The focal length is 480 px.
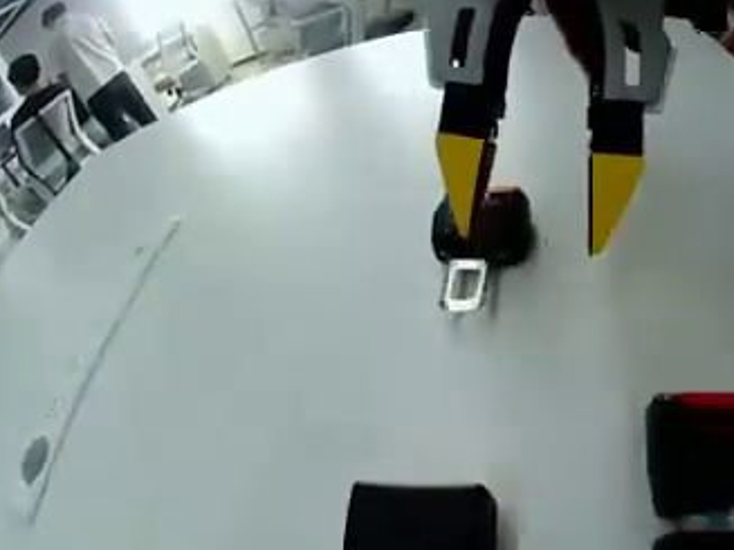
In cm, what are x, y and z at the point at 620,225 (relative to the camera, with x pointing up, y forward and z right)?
(3.3, 23.6, 13.7)

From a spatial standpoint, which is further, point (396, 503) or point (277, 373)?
point (277, 373)

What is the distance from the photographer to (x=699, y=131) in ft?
0.927

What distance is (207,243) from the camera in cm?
36.0

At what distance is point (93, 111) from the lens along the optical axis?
265.0cm

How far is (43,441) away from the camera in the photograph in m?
0.280

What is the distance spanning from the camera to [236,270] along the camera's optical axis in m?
0.318

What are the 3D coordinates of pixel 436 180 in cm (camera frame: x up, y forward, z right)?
(6.5, 31.5, 4.5)

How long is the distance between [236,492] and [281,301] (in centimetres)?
11.6

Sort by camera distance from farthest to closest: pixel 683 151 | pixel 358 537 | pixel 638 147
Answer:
pixel 683 151
pixel 638 147
pixel 358 537

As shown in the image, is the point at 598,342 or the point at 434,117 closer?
the point at 598,342

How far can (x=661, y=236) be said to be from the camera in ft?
0.728

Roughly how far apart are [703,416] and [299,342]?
7.62 inches

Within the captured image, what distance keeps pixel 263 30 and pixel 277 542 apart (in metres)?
4.336

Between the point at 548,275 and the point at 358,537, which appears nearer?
the point at 358,537

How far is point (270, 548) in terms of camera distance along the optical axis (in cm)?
17.2

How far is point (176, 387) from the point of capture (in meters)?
0.260

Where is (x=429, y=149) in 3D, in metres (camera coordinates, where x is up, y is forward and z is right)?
(0.096, 0.348, 0.044)

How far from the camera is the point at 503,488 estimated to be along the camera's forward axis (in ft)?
0.524

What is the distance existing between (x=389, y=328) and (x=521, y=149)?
170 mm

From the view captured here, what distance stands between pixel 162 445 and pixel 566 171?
0.292m

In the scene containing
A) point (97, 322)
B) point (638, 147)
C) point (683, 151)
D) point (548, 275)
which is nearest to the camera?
point (638, 147)

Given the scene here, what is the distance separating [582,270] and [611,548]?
137 mm
